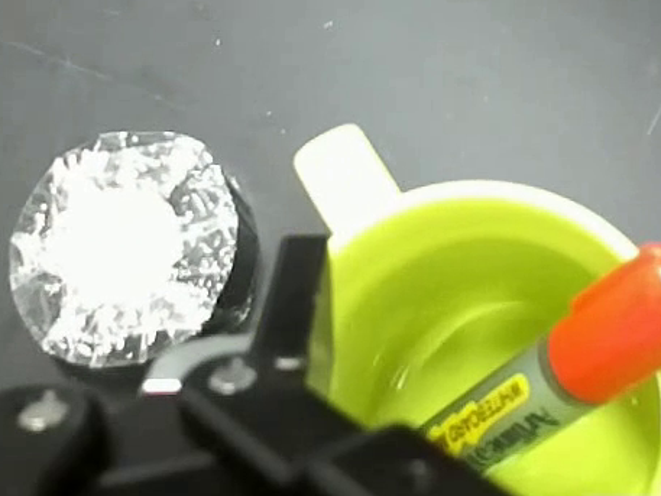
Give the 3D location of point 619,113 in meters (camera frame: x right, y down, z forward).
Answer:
(0.087, -0.040, 0.310)

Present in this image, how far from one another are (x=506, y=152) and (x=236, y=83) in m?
0.092

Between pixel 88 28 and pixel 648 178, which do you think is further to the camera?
pixel 88 28

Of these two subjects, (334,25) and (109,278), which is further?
(334,25)

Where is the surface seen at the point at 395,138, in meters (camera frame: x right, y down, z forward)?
(0.020, -0.034, 0.326)

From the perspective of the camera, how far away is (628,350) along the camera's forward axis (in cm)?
18.5

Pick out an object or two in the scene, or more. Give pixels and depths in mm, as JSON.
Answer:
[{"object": "marker", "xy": [583, 350], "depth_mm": 193}]

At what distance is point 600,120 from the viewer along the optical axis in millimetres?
311

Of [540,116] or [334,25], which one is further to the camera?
[334,25]

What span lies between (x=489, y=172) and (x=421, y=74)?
40 millimetres

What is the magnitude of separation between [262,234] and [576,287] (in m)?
0.120

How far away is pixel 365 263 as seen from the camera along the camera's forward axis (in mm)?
227

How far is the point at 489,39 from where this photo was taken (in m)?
0.326

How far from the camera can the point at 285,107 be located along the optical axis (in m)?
0.337

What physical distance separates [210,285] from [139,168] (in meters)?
0.044

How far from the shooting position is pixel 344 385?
250 millimetres

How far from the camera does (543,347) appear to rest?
8.09 inches

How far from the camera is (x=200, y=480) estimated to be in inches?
4.60
